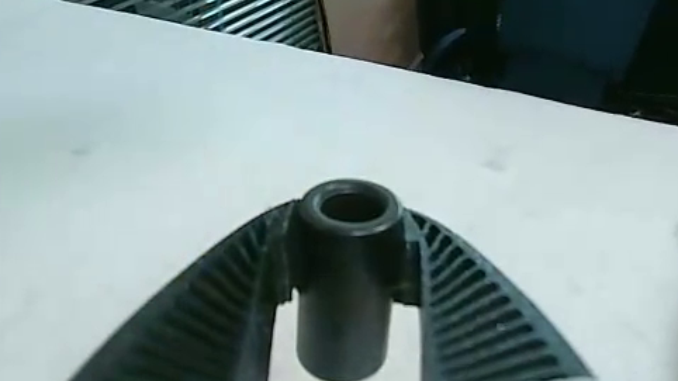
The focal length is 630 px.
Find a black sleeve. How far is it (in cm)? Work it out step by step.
Pixel: (345, 288)
Edges: (296, 279), (402, 283)
Apparent size = √((402 - 296)² + (283 - 279)²) = 106 px
Physical size ≈ 2.2 cm
Distance = focal length × physical size / apparent size = 630 × 2.2 / 106 = 13.1 cm
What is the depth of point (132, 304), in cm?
29.5
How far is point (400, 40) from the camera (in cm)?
177.7
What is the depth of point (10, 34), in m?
0.582
